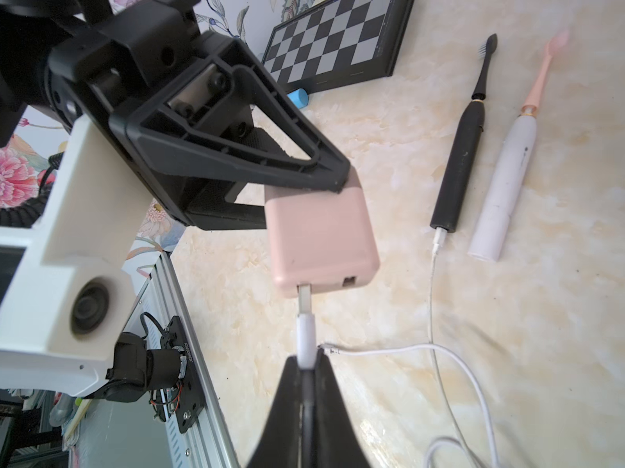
i need the depth for the surface at <424, 220>
=> 29.8cm from the camera.
Could you tell me how far apart the surface at <563, 410> and the surface at <608, 112> really are?
=> Roughly 22.9cm.
Say the depth of the surface at <608, 112>.
=> Its depth is about 22.6cm.
